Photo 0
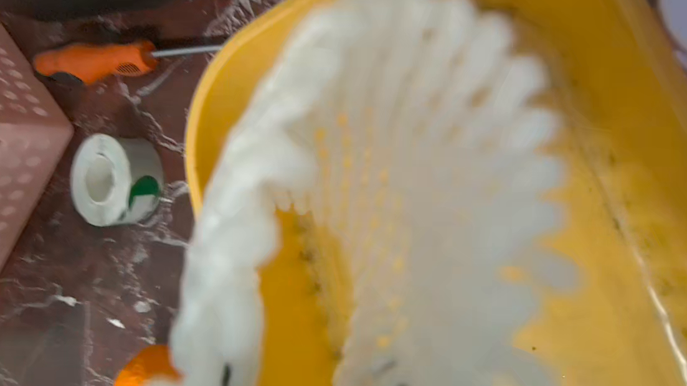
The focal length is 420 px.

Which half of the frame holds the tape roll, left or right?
Left
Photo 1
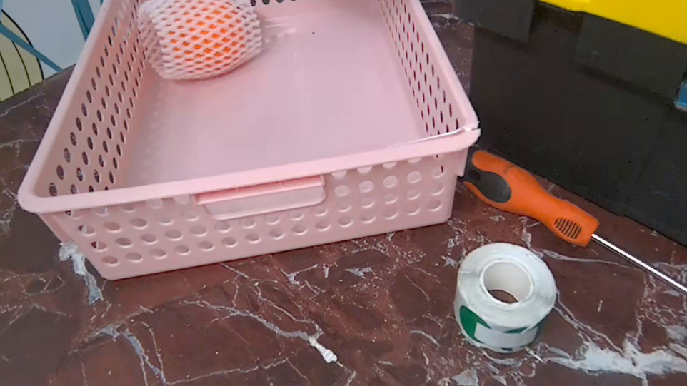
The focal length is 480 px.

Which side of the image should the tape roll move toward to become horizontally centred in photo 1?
Left
